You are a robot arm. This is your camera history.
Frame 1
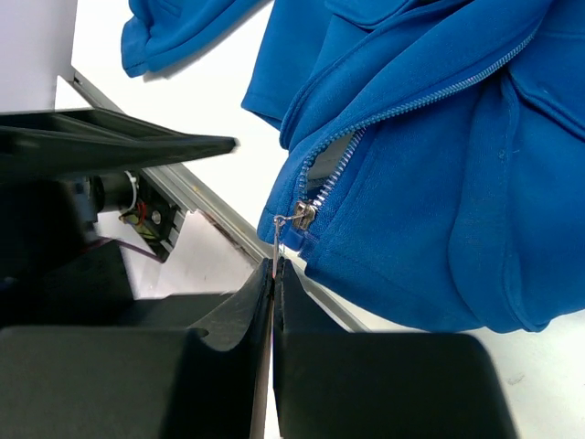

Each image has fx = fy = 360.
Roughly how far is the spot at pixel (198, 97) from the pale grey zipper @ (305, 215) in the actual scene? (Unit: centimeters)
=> roughly 35.2 centimeters
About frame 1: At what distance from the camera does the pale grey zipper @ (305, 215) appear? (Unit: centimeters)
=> It's roughly 15.0 centimeters from the lens.
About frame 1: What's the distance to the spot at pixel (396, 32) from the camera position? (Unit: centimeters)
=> The camera is 19.1 centimeters from the spot at pixel (396, 32).
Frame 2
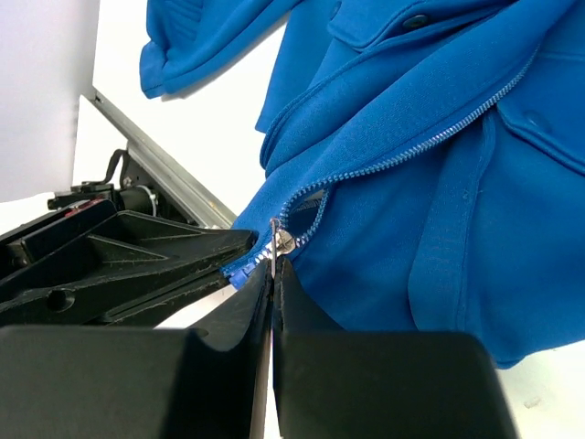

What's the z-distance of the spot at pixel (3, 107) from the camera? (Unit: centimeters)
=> The depth is 62.8 centimeters.
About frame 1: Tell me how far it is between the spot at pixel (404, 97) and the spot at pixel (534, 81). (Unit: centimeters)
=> I'd say 10.4 centimeters.
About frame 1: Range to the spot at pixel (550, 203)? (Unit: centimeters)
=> Somewhere near 18.7 centimeters.
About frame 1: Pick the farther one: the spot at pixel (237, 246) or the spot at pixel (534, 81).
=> My answer is the spot at pixel (237, 246).
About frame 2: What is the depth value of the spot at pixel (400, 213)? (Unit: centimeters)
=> Close to 20.9 centimeters.
